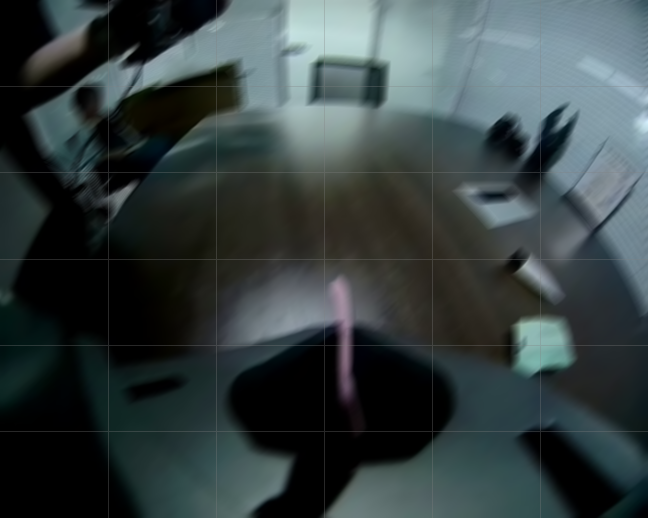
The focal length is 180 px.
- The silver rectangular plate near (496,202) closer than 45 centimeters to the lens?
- Yes
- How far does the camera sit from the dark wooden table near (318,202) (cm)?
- 18.5 centimeters
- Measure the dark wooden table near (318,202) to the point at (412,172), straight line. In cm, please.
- 15.7 centimeters
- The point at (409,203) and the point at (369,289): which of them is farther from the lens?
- The point at (409,203)
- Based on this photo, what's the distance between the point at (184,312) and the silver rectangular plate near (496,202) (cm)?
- 40.5 centimeters
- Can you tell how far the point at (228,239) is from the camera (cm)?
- 15.7 centimeters
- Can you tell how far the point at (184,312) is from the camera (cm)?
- 12.0 centimeters
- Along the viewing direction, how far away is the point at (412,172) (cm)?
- 22.6 centimeters
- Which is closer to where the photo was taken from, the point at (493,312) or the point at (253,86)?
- The point at (493,312)
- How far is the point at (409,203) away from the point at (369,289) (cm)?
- 11.9 centimeters
